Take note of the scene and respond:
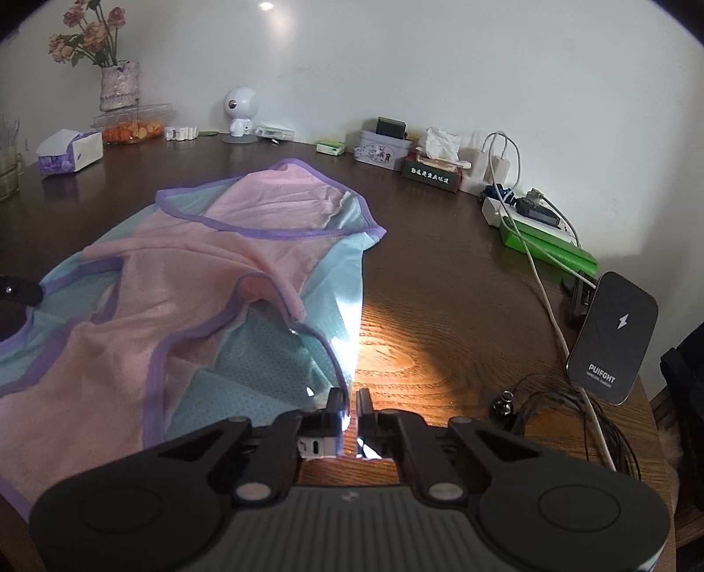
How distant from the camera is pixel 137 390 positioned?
5.24 inches

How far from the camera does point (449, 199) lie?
49.1 cm

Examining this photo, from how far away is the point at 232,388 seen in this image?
0.485 feet

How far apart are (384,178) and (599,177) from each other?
45.8cm

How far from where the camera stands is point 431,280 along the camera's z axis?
0.296 metres

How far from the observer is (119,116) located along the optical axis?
59.6 cm

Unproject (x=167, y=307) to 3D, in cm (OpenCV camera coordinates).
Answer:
(-10.9, -0.8, 17.6)

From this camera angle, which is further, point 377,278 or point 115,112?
point 115,112

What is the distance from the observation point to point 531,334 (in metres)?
0.263

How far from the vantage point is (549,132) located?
477 millimetres

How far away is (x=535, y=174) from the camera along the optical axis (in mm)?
541

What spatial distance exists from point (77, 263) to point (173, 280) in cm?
11.7

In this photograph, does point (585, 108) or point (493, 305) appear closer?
point (493, 305)

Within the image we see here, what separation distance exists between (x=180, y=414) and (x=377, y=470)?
0.328ft

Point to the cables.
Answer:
(554, 394)

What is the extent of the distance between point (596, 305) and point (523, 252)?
0.727ft

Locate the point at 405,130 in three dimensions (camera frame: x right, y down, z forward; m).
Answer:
(0.105, -0.358, 0.536)

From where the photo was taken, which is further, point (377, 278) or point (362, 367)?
point (377, 278)
